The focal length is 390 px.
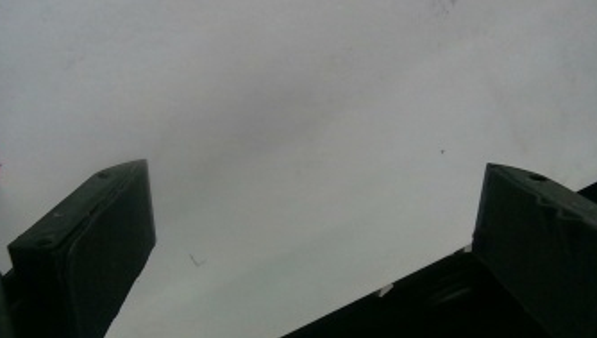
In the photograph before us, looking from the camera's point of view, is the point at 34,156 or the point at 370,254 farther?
the point at 370,254

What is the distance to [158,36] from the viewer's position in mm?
160

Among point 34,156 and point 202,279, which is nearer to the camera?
point 34,156

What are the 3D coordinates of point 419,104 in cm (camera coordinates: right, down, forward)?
(5.6, -3.0, 18.5)

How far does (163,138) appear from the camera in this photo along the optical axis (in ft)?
0.56

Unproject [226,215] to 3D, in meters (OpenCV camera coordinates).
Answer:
(-0.035, 0.022, 0.186)

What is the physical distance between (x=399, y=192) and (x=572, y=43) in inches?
4.18

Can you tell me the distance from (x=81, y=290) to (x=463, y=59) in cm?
17.8

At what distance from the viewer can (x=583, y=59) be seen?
0.625 feet

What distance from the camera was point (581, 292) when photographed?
0.226ft

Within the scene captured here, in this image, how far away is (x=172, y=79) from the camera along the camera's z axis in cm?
16.6

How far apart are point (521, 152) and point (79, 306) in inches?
7.97

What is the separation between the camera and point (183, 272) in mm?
192

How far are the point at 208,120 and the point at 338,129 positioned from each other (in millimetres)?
60

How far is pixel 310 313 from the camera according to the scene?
20.7 centimetres

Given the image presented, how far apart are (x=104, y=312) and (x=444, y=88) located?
0.17 m

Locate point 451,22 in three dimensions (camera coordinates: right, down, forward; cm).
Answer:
(6.9, -6.6, 17.7)

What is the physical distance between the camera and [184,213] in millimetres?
183

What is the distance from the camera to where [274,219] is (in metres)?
0.19

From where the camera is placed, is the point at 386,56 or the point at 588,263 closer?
the point at 588,263

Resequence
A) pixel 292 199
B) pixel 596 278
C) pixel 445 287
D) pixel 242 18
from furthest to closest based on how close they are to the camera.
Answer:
1. pixel 445 287
2. pixel 292 199
3. pixel 242 18
4. pixel 596 278

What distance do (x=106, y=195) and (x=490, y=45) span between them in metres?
0.18

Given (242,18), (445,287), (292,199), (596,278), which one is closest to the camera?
(596,278)
